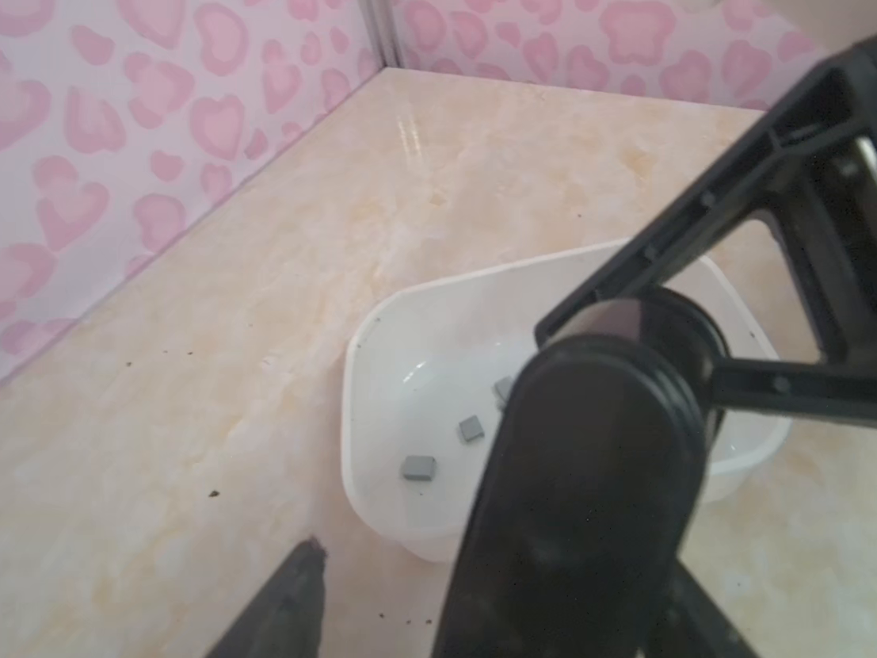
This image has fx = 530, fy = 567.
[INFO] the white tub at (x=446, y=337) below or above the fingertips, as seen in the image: above
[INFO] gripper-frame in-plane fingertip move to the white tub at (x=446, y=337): 19 millimeters to the left and 134 millimeters down
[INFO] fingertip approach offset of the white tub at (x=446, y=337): 269 millimeters
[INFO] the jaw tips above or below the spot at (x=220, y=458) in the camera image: below
